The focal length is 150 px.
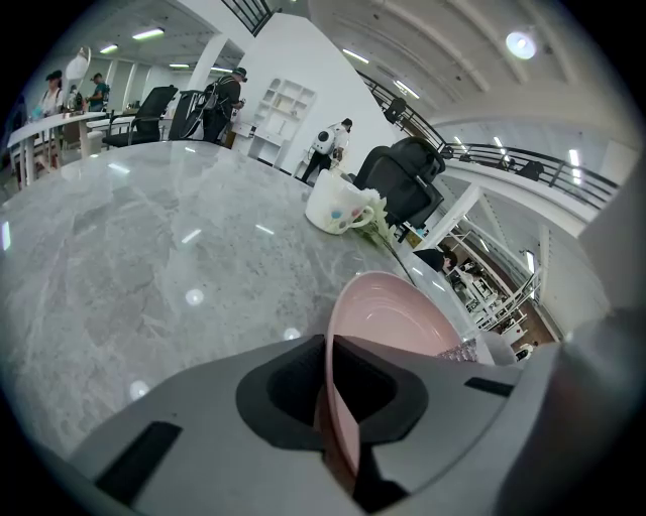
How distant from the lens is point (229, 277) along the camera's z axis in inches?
4.49

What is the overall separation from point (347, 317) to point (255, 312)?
8.5 centimetres

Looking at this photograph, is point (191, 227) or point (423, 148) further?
point (423, 148)

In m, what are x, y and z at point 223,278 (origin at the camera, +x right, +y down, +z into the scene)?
(-0.084, 0.014, 0.110)

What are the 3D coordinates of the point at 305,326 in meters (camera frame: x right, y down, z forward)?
(-0.017, 0.054, 0.121)

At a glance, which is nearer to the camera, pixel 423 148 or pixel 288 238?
pixel 288 238

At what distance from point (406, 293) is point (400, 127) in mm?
5274

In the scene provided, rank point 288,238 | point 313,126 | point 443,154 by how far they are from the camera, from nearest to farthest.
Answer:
1. point 288,238
2. point 313,126
3. point 443,154

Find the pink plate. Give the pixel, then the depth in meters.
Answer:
(389, 312), 0.179 meters

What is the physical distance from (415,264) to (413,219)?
1330mm

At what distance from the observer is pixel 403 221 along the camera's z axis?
87.2cm

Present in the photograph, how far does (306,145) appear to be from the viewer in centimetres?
272.3

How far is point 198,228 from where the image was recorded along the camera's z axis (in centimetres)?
12.8

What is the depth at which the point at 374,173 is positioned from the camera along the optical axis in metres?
0.608

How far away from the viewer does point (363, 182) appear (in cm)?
64.3

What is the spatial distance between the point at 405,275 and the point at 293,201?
29.9cm

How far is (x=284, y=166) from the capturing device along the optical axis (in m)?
2.932

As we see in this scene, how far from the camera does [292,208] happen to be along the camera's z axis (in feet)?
0.903
